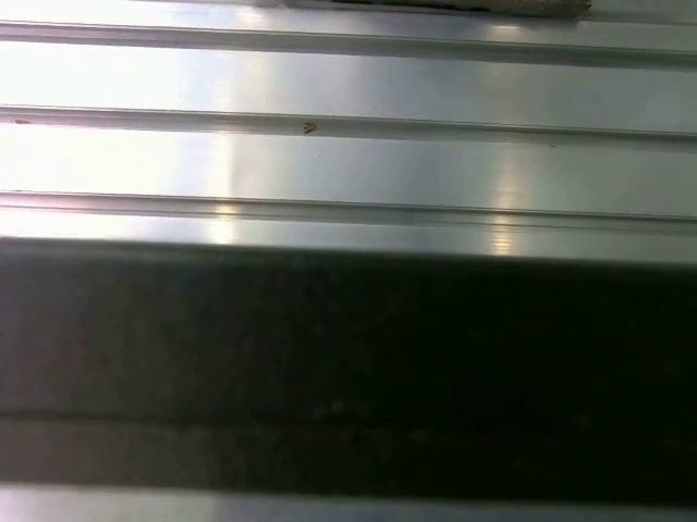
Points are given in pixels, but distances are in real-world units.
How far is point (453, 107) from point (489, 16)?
0.05 metres

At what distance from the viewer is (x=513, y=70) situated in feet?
0.67

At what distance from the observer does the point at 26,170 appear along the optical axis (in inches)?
7.82

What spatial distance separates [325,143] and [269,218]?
4.4cm

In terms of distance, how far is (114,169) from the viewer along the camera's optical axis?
0.657 feet

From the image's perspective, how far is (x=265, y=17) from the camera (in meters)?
0.20

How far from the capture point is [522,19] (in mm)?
205

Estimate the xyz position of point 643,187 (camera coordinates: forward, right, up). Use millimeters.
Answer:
(203, 141, 37)

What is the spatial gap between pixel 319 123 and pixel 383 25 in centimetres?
5.5

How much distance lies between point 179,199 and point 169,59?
2.64 inches

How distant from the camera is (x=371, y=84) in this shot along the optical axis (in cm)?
20.4

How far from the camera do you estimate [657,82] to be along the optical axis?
0.677 ft

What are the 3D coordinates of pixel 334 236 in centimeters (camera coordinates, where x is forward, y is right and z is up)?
(20.0, -0.5, 1.4)

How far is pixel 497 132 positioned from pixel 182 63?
15.3cm

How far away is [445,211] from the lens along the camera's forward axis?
0.664ft

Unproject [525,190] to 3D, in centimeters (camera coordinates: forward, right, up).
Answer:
(20.3, 8.5, 3.5)

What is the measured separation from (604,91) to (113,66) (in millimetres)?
234

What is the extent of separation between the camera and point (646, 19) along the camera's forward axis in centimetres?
20.6
